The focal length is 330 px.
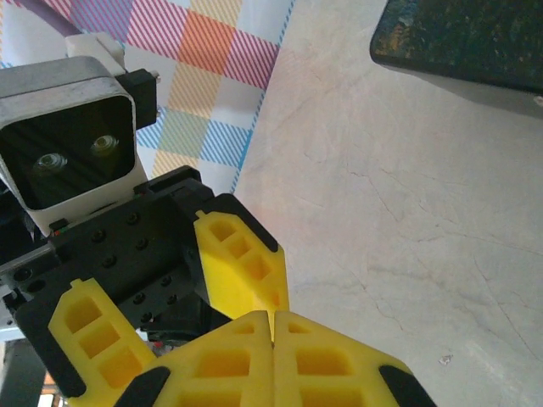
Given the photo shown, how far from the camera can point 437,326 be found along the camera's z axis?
0.733ft

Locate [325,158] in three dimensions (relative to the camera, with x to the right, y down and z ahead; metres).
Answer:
(0.067, -0.054, 0.389)

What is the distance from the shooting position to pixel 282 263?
144mm

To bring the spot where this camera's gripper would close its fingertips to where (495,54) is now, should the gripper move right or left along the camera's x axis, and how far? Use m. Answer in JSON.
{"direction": "right", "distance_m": 0.087}

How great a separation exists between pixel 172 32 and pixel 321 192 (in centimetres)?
42.3

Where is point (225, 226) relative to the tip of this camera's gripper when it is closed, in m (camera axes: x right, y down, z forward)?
(-0.021, -0.025, 0.059)

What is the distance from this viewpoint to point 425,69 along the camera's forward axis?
16.0 centimetres

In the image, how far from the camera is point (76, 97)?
0.323ft

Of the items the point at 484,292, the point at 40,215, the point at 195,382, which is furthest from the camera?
the point at 484,292

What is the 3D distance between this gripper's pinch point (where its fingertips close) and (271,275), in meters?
0.047

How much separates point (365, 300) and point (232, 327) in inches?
9.35

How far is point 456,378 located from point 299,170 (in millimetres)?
293

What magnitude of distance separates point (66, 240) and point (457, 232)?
226 millimetres

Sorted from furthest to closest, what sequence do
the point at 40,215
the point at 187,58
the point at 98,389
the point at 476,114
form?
the point at 187,58 > the point at 476,114 > the point at 40,215 > the point at 98,389

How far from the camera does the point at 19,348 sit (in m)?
0.521

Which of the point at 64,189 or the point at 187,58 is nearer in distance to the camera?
the point at 64,189

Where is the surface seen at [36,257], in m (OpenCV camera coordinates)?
(-0.089, 0.020, 0.127)

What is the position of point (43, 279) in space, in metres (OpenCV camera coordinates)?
(-0.086, 0.029, 0.126)

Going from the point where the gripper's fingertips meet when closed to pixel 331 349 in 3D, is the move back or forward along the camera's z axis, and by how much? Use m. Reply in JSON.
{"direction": "back", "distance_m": 0.023}

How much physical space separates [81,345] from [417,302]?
21.7 centimetres

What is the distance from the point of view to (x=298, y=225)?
42.3cm

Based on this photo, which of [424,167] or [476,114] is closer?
[476,114]

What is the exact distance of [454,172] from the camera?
232 millimetres

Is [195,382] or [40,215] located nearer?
[195,382]

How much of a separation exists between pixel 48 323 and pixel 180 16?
1.978 feet

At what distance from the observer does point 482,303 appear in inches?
7.84

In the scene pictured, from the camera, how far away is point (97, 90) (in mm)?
102
